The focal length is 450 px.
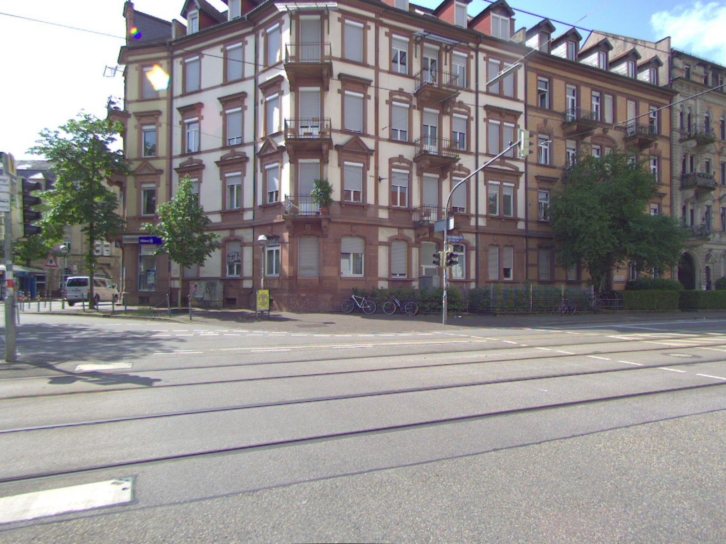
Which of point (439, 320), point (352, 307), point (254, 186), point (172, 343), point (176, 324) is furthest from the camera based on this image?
point (254, 186)

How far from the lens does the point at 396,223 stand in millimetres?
24630

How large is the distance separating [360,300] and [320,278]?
8.00ft

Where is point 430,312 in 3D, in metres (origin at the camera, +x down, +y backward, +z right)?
(1.84, -21.57, 3.23)

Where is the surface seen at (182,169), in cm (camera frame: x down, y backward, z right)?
(-604, -2693, -1106)

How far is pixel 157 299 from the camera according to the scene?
27.2 metres

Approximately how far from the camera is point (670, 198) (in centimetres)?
3557

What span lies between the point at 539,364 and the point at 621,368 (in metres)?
1.35

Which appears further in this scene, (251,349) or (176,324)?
(176,324)

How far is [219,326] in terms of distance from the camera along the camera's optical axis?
15.5m

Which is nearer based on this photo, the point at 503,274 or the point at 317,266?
the point at 317,266

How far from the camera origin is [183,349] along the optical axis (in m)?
9.53

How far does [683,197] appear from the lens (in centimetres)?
3637

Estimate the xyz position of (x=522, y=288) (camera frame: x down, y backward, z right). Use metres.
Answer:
(0.80, -23.26, 8.16)

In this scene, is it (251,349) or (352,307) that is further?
(352,307)

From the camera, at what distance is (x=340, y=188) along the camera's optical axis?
75.9ft

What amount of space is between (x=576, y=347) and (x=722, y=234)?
37.9 metres

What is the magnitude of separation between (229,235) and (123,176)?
889cm

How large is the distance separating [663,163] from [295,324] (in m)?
33.0

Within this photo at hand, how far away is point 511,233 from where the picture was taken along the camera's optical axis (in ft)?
92.9

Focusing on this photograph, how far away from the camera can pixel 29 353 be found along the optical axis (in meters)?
8.51

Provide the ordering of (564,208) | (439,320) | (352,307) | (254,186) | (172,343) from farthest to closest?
(564,208) > (254,186) > (352,307) > (439,320) > (172,343)

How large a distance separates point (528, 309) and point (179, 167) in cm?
2159
